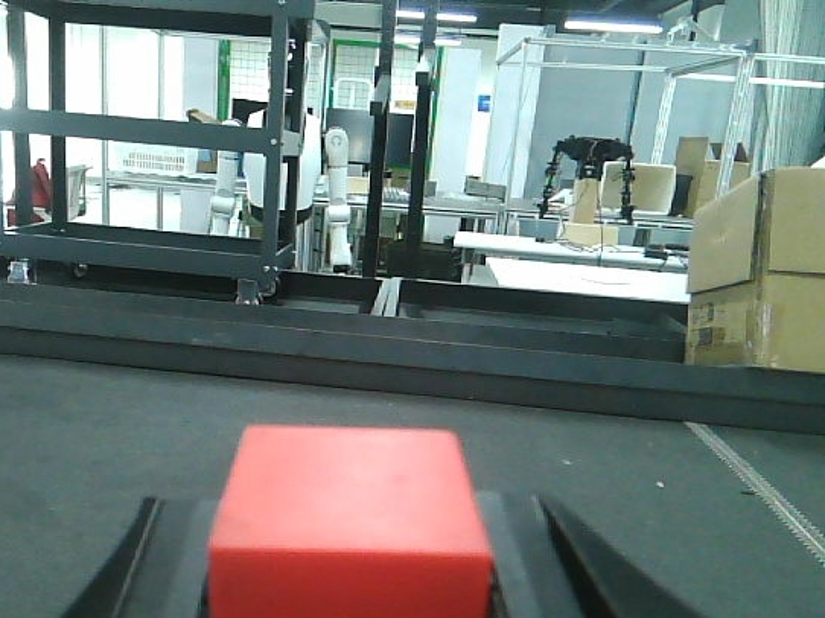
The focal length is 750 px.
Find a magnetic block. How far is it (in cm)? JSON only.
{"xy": [353, 563], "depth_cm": 8.2}
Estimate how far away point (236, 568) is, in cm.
8.2
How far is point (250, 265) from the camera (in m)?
1.624
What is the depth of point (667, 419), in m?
0.976
